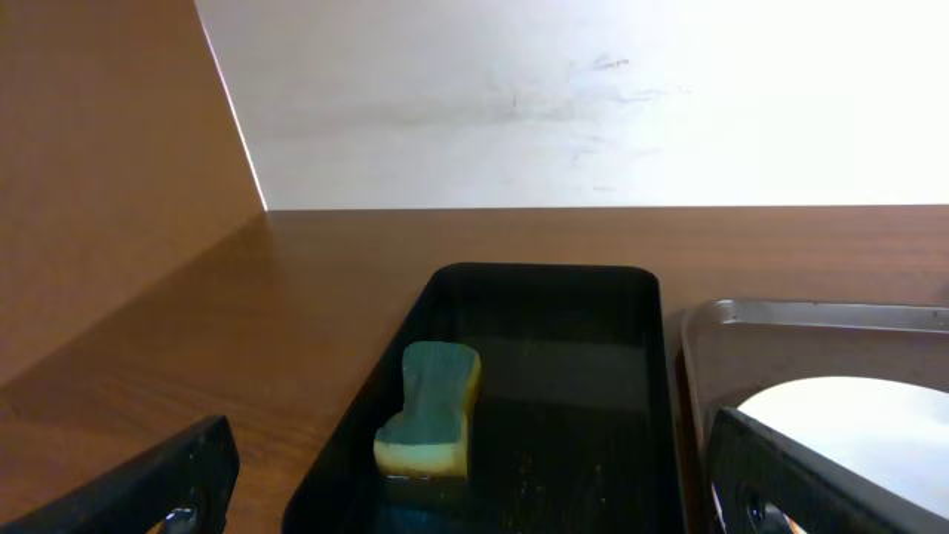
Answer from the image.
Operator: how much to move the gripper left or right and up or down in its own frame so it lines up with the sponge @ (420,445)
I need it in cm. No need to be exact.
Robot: Left by 3 centimetres, then down by 14 centimetres
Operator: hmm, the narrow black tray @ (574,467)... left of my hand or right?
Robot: Right
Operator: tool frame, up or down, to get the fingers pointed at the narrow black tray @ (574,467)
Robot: Down
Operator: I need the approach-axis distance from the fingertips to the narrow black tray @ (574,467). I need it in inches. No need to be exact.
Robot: About 5 inches
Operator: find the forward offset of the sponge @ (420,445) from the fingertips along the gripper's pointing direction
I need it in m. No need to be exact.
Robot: About 0.13 metres
